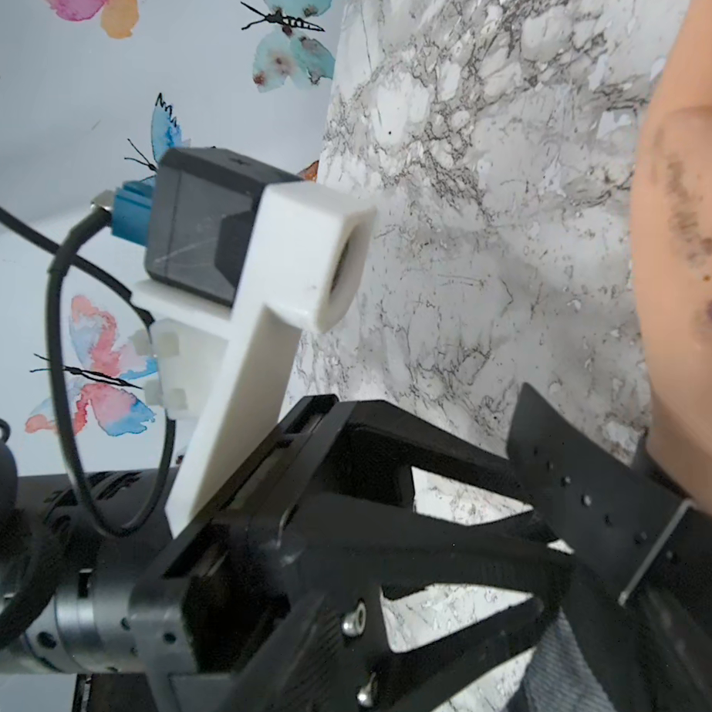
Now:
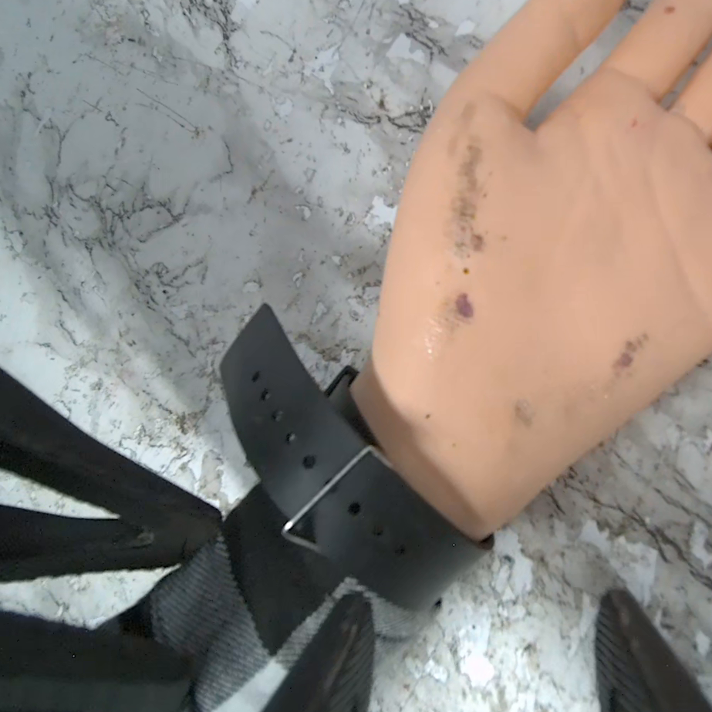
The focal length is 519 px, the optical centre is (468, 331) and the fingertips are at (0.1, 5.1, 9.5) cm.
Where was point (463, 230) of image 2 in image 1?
[689, 241]
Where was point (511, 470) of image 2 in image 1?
out of view
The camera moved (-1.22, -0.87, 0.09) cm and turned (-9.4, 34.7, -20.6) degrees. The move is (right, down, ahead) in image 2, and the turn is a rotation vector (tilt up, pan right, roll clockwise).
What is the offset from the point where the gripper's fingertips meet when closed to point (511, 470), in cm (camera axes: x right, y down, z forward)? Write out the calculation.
Match in image 1: out of view, so can't triangulate
Estimated depth ~ 11.7 cm
Right of the camera ~ 1.0 cm
Down from the camera ~ 2.9 cm
From the fingertips = (right, down, depth) - fingertips = (1.0, 2.9, 11.7) - (0.1, 5.1, 9.5) = (0.9, -2.2, 2.2) cm
Between the fingers? no
